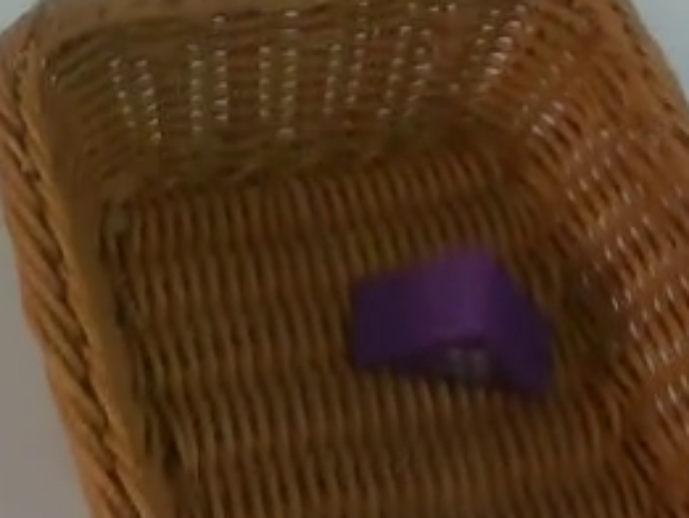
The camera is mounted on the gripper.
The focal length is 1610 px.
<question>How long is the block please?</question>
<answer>roughly 6.3 cm</answer>
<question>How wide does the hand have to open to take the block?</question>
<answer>roughly 3.9 cm</answer>
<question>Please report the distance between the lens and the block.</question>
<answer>roughly 46.3 cm</answer>
